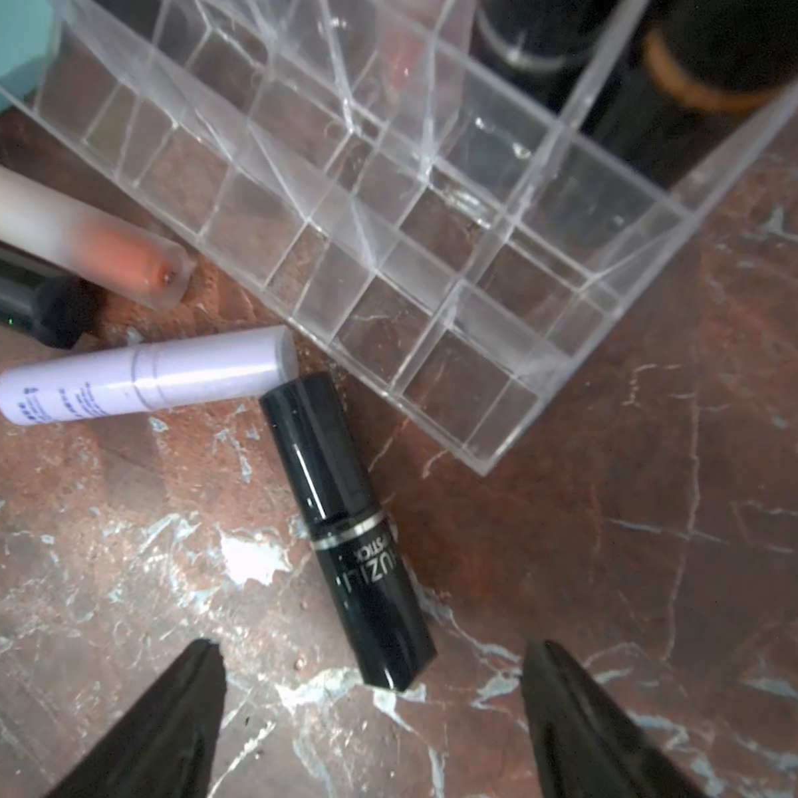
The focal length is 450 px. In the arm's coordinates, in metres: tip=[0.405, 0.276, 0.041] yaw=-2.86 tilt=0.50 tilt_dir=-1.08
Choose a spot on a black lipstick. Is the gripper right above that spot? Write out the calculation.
Black lipstick: pixel (342, 511)
Where the gripper would land: (379, 628)
Offset right in the picture: about -0.009 m
Offset up in the picture: about 0.026 m
Picture right, in the arm's axes = (cos(yaw), sin(yaw)) = (cos(-2.86), sin(-2.86)) = (-0.961, -0.278)
Picture up, in the arm's axes = (-sin(yaw), cos(yaw)) = (0.278, -0.961)
Move = offset right * picture right + offset up * picture up = -0.009 * (-0.961, -0.278) + 0.026 * (0.278, -0.961) = (0.016, -0.022) m
Goal = tip + move = (0.405, 0.276) + (0.016, -0.022) = (0.421, 0.254) m
Distance to move = sqrt(0.016^2 + (-0.022)^2) = 0.027 m
Lined up (within 0.02 m)? 0.027 >= 0.02, so no
